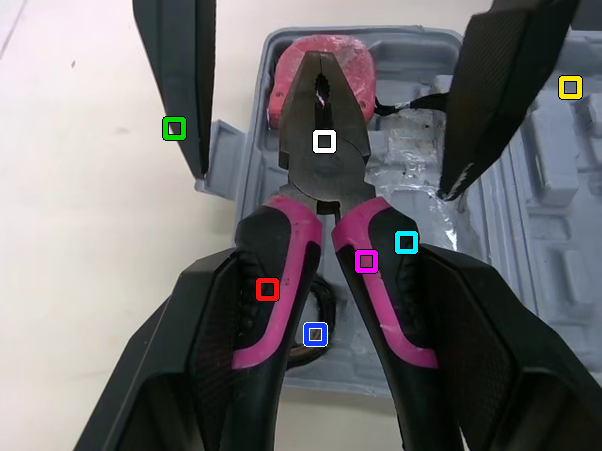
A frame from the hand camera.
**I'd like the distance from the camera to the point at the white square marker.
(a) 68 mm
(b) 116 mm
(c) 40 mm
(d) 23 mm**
b

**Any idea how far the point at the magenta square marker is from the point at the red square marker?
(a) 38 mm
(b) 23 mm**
b

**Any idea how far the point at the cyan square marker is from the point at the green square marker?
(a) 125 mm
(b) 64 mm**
b

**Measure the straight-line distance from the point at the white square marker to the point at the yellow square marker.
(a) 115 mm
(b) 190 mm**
b

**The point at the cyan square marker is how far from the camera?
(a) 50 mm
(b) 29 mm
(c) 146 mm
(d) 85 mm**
d

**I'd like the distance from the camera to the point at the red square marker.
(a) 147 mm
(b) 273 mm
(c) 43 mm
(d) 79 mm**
d

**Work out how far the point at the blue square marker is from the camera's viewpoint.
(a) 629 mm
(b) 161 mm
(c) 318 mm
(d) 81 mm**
b

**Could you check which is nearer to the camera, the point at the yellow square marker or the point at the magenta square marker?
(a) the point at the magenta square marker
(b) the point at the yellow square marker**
a

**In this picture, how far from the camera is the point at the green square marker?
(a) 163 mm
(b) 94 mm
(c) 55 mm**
b

